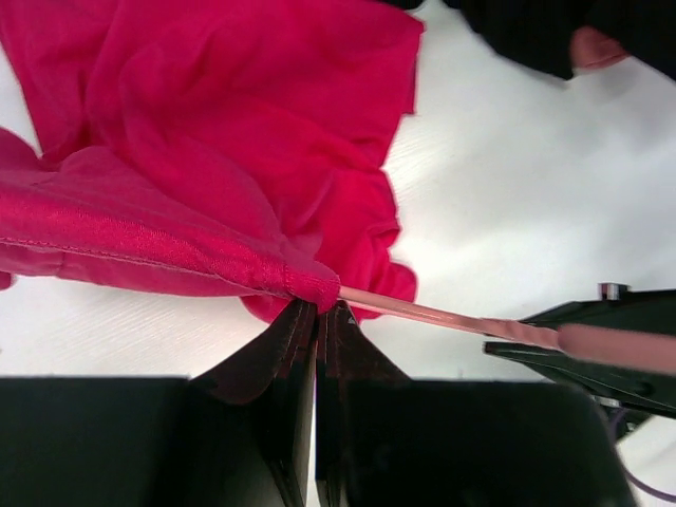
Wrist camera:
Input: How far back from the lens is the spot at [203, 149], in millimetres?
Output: about 381 mm
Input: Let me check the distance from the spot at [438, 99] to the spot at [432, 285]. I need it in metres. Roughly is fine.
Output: about 0.21 m
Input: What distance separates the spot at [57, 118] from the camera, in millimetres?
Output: about 356 mm
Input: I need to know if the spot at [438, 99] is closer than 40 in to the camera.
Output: yes
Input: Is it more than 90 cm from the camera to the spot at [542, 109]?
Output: no
